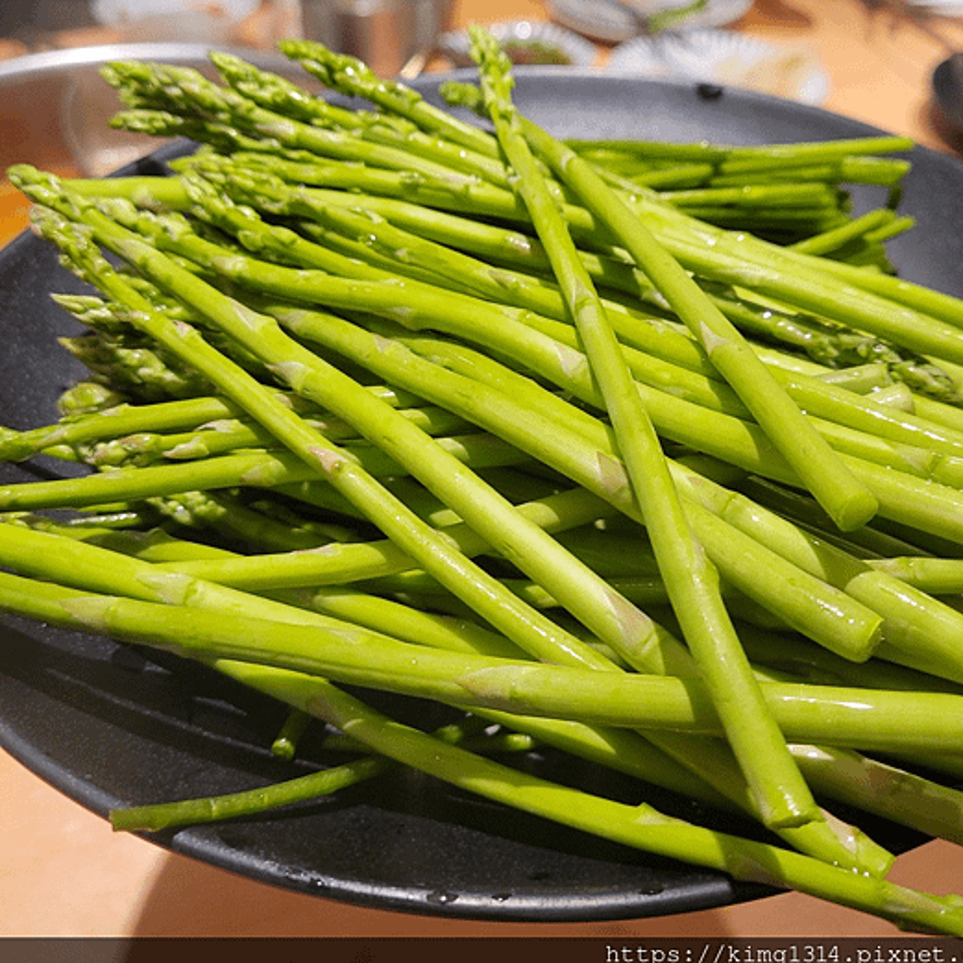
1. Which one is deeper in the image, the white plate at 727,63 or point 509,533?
the white plate at 727,63
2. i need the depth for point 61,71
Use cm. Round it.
67 cm
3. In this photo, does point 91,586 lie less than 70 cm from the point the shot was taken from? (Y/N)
Y
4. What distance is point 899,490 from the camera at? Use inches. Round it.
17 in
